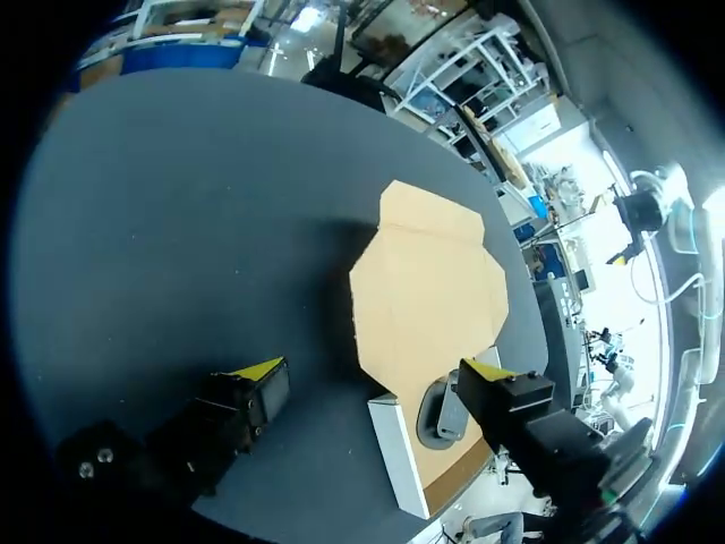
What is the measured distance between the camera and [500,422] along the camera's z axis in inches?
2.44

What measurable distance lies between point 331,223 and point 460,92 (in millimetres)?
3144

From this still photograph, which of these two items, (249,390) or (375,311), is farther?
(375,311)

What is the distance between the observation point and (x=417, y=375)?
190mm

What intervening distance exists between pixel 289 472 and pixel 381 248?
19.6 centimetres

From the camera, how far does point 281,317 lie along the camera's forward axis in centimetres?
17.9

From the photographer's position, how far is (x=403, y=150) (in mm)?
412

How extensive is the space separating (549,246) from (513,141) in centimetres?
183.3

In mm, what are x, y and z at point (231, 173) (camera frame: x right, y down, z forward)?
(-140, -105, 188)

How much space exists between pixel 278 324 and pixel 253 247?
6.9 centimetres

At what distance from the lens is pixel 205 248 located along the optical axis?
0.156 m

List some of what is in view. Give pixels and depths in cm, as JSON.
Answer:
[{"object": "brown lid", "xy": [429, 289], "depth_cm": 21.7}, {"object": "dark grey metal phone stand", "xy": [441, 414], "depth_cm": 22.4}]

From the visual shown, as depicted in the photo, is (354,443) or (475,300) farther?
(475,300)

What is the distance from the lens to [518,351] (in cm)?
43.1

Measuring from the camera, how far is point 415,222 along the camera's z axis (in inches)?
8.60

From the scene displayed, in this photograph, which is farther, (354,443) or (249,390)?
(354,443)

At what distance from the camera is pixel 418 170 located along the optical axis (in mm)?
412

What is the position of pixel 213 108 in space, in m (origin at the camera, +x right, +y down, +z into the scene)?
(-0.202, -0.218, 0.189)
